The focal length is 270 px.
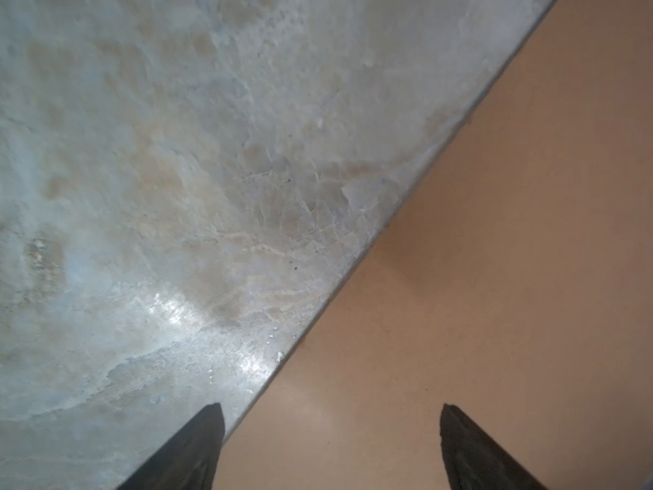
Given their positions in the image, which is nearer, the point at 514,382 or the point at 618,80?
the point at 618,80

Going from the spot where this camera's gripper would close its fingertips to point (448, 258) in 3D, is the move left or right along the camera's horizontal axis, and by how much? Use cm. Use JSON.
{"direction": "right", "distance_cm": 5.9}

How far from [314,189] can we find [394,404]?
118 millimetres

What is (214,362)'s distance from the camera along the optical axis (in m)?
0.123

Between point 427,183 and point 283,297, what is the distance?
0.080m

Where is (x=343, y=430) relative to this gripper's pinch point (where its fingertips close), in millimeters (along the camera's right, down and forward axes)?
(7, 40, 53)

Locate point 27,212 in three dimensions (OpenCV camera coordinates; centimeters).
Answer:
(-10.3, -1.1, 9.8)

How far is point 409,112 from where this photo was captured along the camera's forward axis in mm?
115

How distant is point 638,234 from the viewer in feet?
0.501

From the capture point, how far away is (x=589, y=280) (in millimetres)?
154

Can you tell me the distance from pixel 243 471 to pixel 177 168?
0.461 feet

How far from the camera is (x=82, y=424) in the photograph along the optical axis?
0.117 metres

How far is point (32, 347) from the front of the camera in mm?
107

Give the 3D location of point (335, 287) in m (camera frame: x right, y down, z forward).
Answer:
(0.004, 0.019, 0.126)

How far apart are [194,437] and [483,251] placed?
0.456 feet

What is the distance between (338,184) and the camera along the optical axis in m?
0.116

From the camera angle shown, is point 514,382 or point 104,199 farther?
point 514,382

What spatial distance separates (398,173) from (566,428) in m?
0.212

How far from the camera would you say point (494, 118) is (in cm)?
12.2

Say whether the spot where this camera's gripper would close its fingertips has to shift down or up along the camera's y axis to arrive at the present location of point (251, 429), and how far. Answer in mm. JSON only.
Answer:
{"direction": "down", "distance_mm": 31}

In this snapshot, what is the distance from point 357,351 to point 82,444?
128 mm

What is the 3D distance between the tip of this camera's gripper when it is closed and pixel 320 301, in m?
0.046

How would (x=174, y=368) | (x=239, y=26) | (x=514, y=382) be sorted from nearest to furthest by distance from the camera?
(x=239, y=26) → (x=174, y=368) → (x=514, y=382)

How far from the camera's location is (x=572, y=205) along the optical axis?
5.51 inches

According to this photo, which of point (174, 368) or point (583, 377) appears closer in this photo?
point (174, 368)

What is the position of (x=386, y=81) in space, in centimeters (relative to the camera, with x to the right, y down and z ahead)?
(2.4, -6.1, 11.1)

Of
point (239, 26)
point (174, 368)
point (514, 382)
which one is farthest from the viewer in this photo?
point (514, 382)
